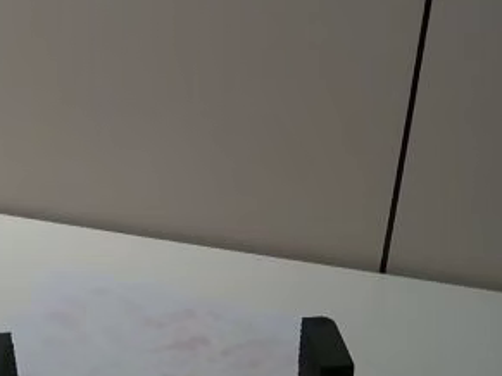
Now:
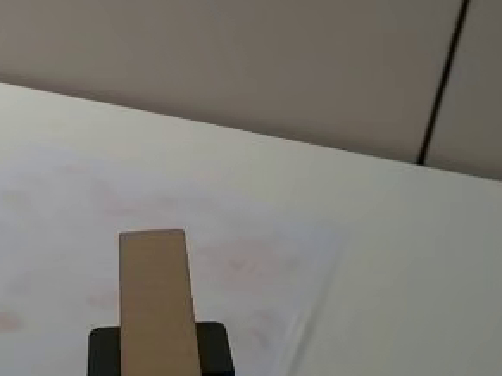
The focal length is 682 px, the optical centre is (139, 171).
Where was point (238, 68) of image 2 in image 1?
[232, 201]
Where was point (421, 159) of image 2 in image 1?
[383, 268]
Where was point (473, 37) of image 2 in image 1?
[414, 171]
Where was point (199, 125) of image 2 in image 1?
[201, 248]
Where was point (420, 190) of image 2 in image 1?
[386, 294]
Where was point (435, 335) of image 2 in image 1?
out of view
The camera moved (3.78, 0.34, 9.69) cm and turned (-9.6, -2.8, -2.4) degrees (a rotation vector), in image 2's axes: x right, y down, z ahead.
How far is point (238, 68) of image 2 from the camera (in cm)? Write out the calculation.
In image 1: (232, 201)
Lens distortion: small
With the camera's turn undone = (232, 201) rotated by (9.6, 2.8, 2.4) degrees = (268, 91)
Shift in x = 268 − 238 = 30 px
Pixels from centre = 268 − 139 = 129 px
Depth = (focal length × move right − pixels from centre × move ahead) ÷ shift = (682 × 3.78 − 129 × 9.69) ÷ 30 = (2577.96 − 1250.01) ÷ 30 = 1327.95 ÷ 30 = 44.3 cm
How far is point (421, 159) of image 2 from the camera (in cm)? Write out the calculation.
In image 1: (383, 268)
Lens distortion: small
With the camera's turn undone = (383, 268) rotated by (9.6, 2.8, 2.4) degrees = (416, 165)
Shift in y = 165 − 159 = 6 px, too small to triangulate
Depth ≈ 44.4 cm
